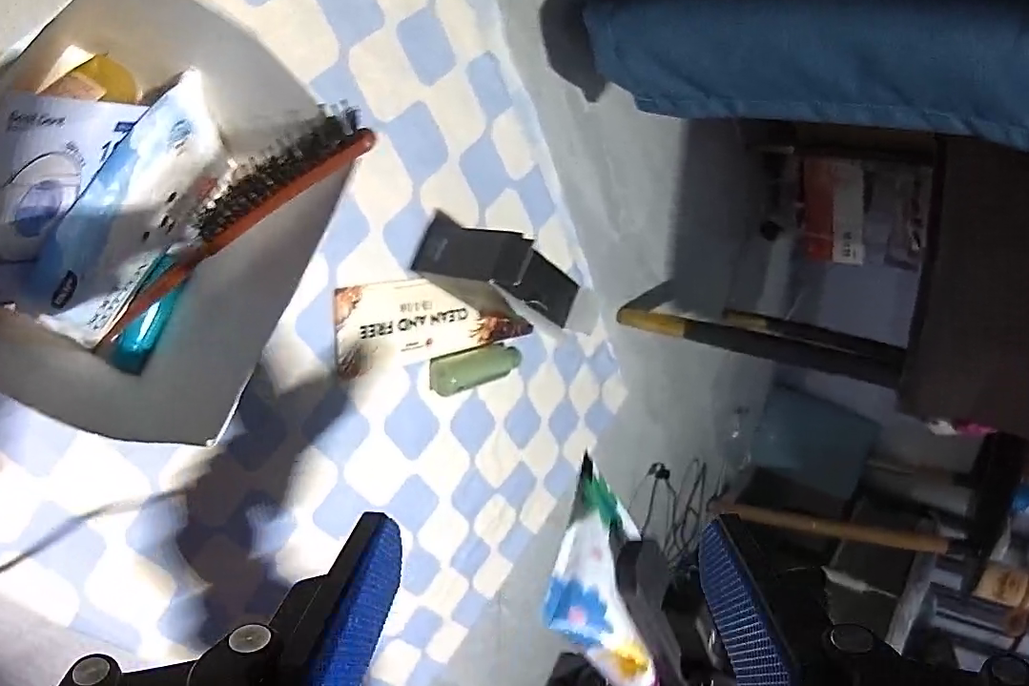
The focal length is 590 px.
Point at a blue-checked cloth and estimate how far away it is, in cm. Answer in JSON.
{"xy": [449, 72], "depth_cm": 45.6}
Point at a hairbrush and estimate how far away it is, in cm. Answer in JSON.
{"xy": [287, 173], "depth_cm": 23.9}
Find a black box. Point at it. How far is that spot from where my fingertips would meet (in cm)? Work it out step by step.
Where the fingertips would meet: pixel (550, 526), depth ≈ 13.1 cm
Black box: pixel (497, 268), depth ≈ 42.6 cm
Ahead = object depth − fingertip depth = 42.6 − 13.1 = 29.5 cm
Right of the fingertips ≈ -3.9 cm
Down from the fingertips ≈ -11.2 cm
Straight-line distance = √(ahead² + right² + down²) = √(29.5² + (-3.9)² + (-11.2)²) = 31.8 cm
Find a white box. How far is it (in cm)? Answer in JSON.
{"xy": [225, 387], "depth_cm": 24.1}
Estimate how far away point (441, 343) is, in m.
0.532
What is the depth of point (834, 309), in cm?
152.4
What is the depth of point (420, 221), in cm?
48.1
